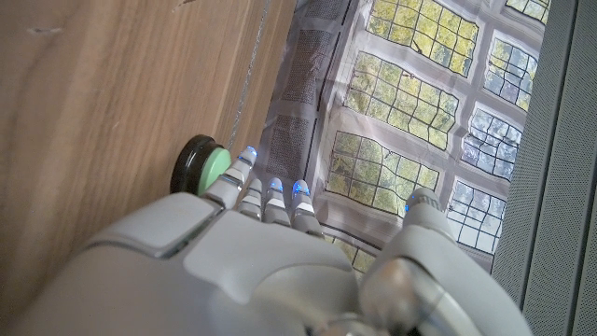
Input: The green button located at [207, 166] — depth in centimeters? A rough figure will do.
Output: Looking through the camera, the green button located at [207, 166] is about 22 centimetres away.
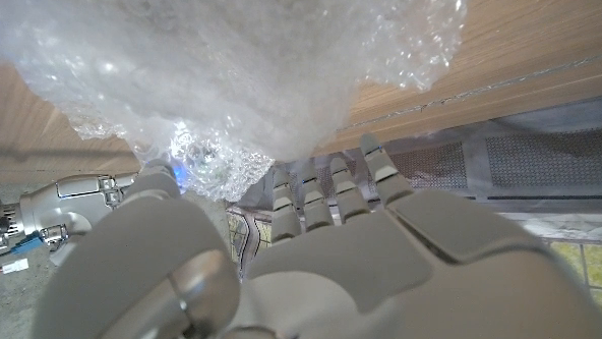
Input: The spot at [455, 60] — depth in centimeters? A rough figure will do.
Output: Looking through the camera, the spot at [455, 60] is about 22 centimetres away.
